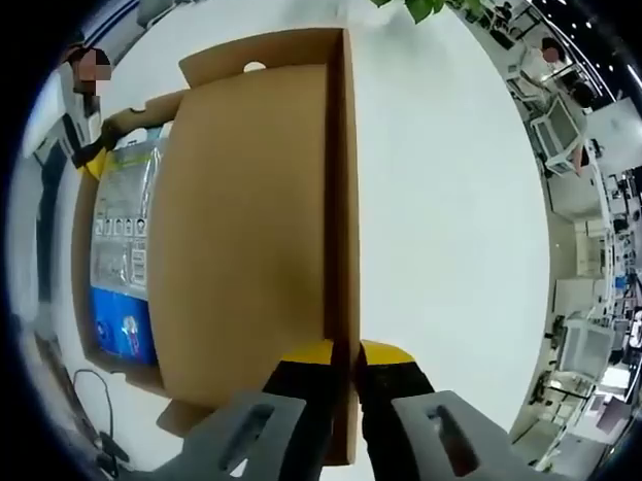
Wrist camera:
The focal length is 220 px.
Prompt: Depth reading at the surface at (195,358)? Round it. Spell it out.
Response: Twelve centimetres

Prompt: Please verify whether the lens is less than 10 centimetres from the surface at (455,332). Write 1 for yes and 0 for no.
Response: 0

Prompt: Quick one: the surface at (427,342) or the surface at (483,191), which is farther out from the camera?
Response: The surface at (483,191)

Prompt: From where this photo was taken, how far away is the surface at (374,126)? Round it. Spell it out.
Response: Twenty-six centimetres

Prompt: The surface at (503,373) — depth? Round it. Spell it out.
Response: Twenty-five centimetres

Prompt: Depth reading at the surface at (263,220)? Round it. Spell it out.
Response: Thirteen centimetres

